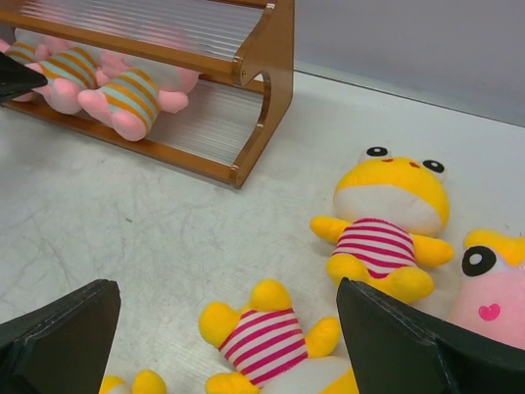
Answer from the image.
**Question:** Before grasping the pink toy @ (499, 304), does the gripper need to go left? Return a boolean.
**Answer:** false

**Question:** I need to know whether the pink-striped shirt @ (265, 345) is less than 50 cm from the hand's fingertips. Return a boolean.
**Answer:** true

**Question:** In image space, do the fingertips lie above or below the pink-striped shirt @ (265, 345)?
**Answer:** In the frame, the fingertips are above the pink-striped shirt @ (265, 345).

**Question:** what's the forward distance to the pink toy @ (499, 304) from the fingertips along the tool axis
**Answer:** Still 6.1 cm.

